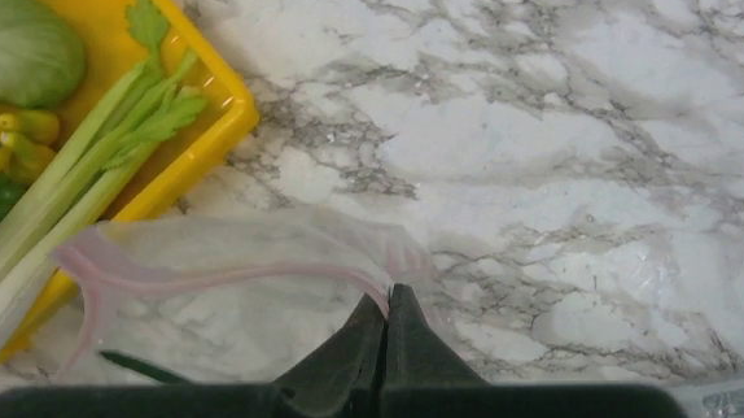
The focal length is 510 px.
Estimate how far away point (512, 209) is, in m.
0.421
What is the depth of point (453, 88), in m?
0.427
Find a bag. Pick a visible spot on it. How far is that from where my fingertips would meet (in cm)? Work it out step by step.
Where the fingertips would meet: pixel (392, 294), depth ≈ 14.9 cm
Bag: pixel (197, 299), depth ≈ 45.4 cm
Forward = object depth − fingertip depth = 45.4 − 14.9 = 30.5 cm
Right of the fingertips ≈ -18.7 cm
Down from the fingertips ≈ 4.5 cm
Total distance = √(forward² + right² + down²) = √(30.5² + (-18.7)² + 4.5²) = 36.1 cm
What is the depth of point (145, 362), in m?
0.458
